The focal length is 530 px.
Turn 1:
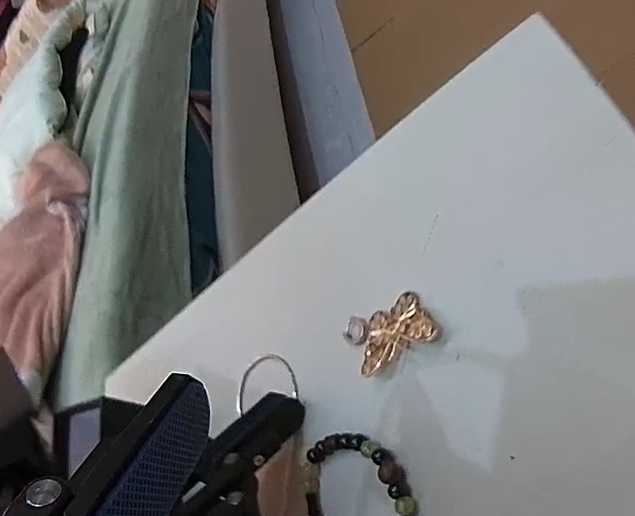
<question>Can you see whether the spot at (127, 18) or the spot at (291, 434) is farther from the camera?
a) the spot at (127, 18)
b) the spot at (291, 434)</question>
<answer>a</answer>
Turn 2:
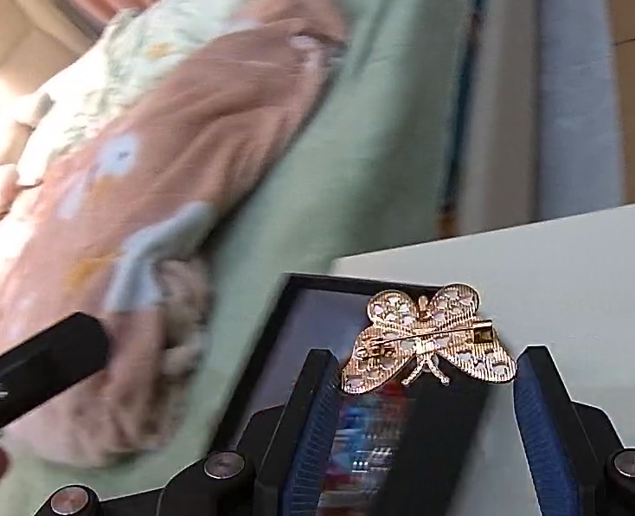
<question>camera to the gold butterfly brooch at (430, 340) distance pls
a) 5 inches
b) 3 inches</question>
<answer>a</answer>
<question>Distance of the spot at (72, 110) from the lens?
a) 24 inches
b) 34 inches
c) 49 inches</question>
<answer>c</answer>
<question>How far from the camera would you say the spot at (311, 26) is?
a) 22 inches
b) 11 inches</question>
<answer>a</answer>
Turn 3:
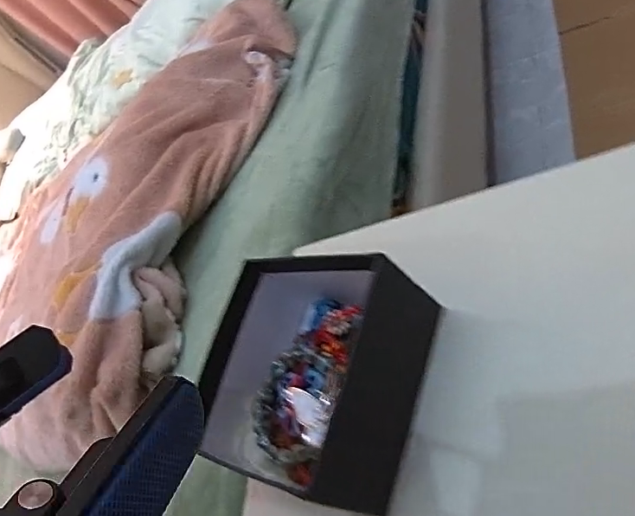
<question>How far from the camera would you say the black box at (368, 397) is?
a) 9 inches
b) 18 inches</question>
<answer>a</answer>
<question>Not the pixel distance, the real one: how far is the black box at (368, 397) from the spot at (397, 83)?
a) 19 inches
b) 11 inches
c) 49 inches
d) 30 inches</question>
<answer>a</answer>
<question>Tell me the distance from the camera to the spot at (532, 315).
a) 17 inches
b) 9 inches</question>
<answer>b</answer>
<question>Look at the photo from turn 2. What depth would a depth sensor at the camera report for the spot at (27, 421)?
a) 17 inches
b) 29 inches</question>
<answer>a</answer>
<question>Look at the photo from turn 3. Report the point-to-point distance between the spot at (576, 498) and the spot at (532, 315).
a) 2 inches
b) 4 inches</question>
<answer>b</answer>
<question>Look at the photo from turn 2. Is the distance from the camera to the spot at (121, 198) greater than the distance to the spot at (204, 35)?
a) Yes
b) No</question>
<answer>b</answer>
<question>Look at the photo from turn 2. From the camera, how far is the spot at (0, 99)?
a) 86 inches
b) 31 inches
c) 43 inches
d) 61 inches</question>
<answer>d</answer>
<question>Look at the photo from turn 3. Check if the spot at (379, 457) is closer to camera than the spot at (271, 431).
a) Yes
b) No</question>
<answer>a</answer>
